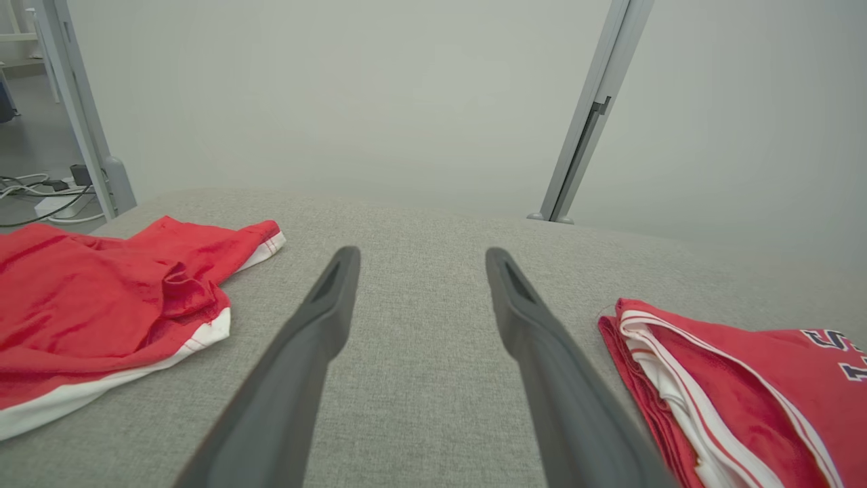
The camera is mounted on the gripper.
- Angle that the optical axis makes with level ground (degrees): 33
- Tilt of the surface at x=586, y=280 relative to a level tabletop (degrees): 0
